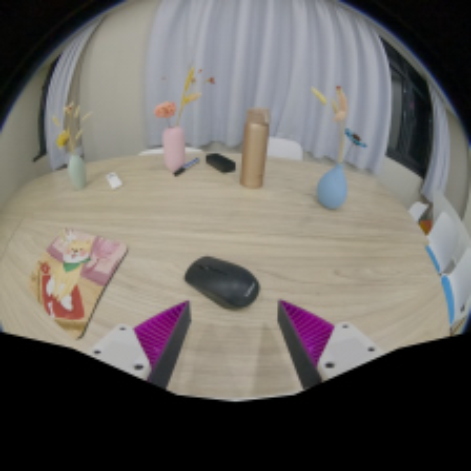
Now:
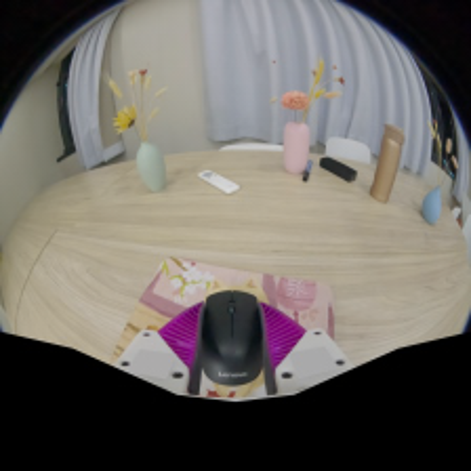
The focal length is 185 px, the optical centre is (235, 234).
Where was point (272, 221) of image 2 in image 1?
[124, 206]
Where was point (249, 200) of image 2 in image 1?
[122, 192]
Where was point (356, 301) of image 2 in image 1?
[141, 261]
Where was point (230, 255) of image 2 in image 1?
[89, 226]
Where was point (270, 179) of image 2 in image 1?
[149, 176]
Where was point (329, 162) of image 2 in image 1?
[213, 158]
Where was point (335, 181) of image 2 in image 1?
[208, 174]
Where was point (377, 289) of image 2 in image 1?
[170, 256]
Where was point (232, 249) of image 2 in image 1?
[92, 223]
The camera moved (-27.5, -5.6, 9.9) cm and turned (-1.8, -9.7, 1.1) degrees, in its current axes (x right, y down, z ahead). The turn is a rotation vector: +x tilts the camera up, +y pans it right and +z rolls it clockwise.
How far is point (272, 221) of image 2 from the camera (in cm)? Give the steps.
In image 1: (124, 206)
Lens distortion: too large to triangulate
Depth ≈ 33.3 cm
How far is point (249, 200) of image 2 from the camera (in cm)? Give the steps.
In image 1: (122, 192)
Lens distortion: too large to triangulate
Depth ≈ 38.7 cm
